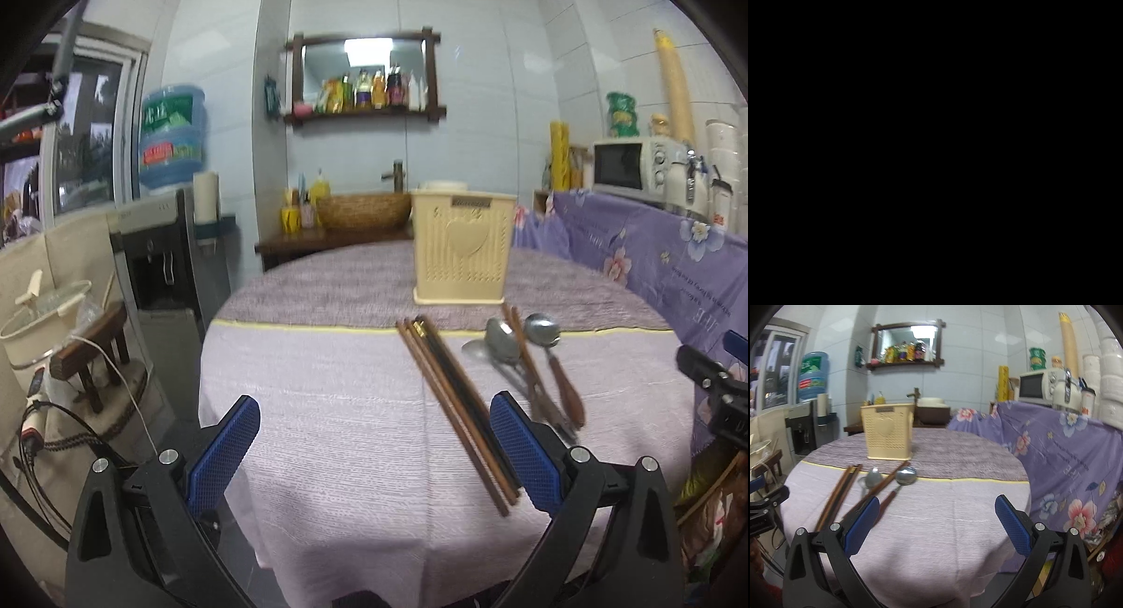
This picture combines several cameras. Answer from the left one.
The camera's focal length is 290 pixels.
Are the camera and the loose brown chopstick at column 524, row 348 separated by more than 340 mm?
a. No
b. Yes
a.
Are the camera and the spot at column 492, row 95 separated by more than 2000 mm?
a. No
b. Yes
a.
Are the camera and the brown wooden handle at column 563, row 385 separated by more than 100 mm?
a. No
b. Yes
b.
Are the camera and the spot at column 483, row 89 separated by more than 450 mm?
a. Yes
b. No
a.
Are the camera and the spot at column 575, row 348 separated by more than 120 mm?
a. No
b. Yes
b.
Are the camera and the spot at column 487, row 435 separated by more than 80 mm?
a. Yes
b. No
a.
